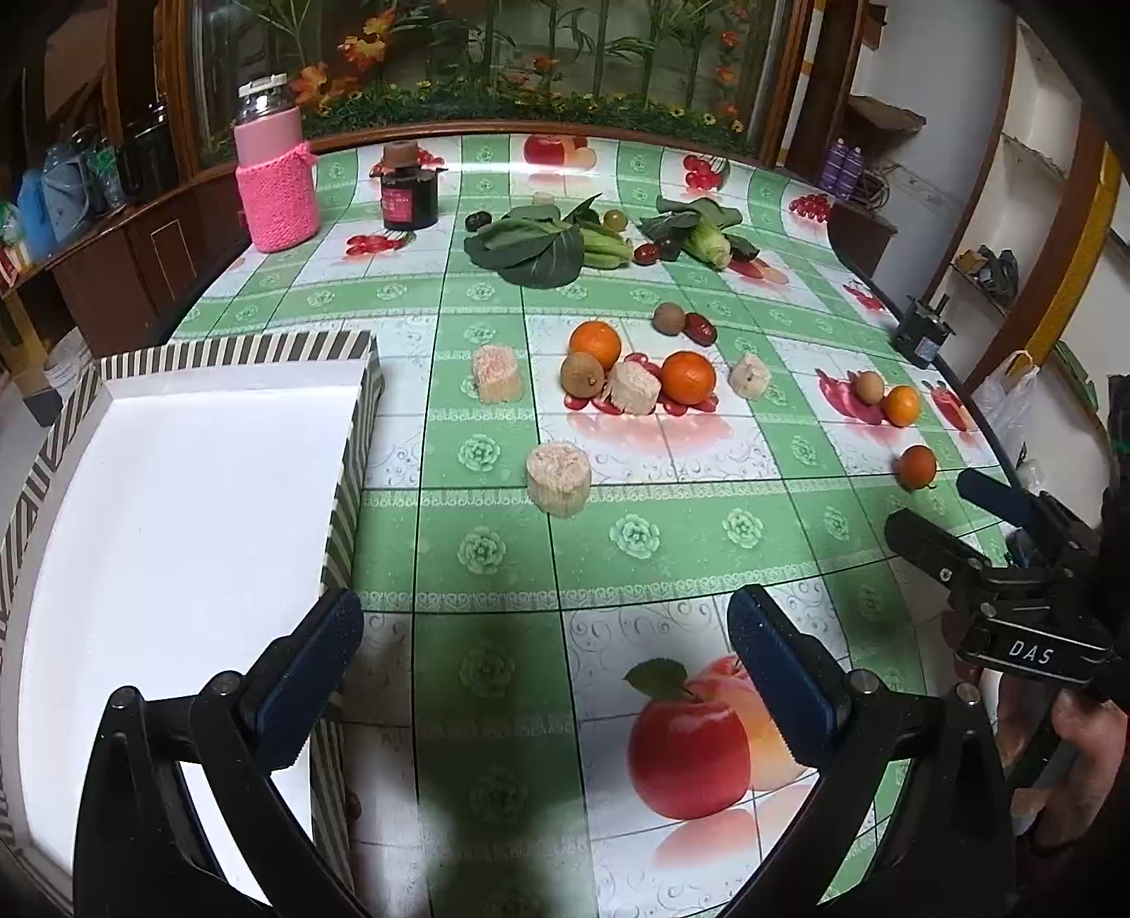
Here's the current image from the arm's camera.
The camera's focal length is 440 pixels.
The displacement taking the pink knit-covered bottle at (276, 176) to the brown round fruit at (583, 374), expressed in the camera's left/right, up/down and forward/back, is 267 millimeters to the right, 217 millimeters down and 51 millimeters back.
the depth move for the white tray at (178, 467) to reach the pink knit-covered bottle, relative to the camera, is farther
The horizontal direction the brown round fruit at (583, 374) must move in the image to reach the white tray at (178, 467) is left.
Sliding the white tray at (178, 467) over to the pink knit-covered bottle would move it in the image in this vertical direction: up.
